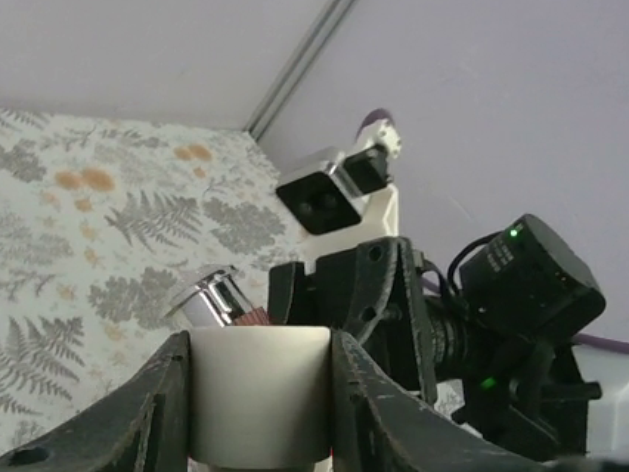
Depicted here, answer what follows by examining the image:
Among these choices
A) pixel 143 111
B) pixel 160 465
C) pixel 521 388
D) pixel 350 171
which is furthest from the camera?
pixel 143 111

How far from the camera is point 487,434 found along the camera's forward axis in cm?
34.9

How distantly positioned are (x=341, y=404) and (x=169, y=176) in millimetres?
697

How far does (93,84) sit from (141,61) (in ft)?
0.230

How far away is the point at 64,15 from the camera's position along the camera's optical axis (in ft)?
2.107

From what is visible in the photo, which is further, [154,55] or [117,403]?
[154,55]

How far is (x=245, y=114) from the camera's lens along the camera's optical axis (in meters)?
1.004

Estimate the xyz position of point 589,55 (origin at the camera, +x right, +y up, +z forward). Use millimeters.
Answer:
(340, 223, 756)

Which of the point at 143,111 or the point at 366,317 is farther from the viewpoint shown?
the point at 143,111

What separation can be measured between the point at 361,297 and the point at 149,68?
61.6 cm

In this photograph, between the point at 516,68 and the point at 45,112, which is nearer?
the point at 45,112

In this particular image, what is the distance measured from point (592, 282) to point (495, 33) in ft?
1.903

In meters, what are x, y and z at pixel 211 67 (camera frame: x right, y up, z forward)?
(-0.153, 0.249, 0.864)

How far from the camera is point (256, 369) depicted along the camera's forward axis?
12.3 centimetres

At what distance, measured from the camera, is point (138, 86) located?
79.4cm

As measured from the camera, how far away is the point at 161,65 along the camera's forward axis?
796mm

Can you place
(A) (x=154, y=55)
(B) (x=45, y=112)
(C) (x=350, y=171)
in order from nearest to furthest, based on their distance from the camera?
(C) (x=350, y=171), (B) (x=45, y=112), (A) (x=154, y=55)

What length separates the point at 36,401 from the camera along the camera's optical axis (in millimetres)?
440

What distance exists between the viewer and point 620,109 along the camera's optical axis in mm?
741

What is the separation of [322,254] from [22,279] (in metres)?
0.327

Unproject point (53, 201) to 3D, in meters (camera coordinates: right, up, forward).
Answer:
(-0.283, 0.038, 0.610)

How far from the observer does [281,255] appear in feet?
2.630

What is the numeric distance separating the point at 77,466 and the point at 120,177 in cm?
68.4
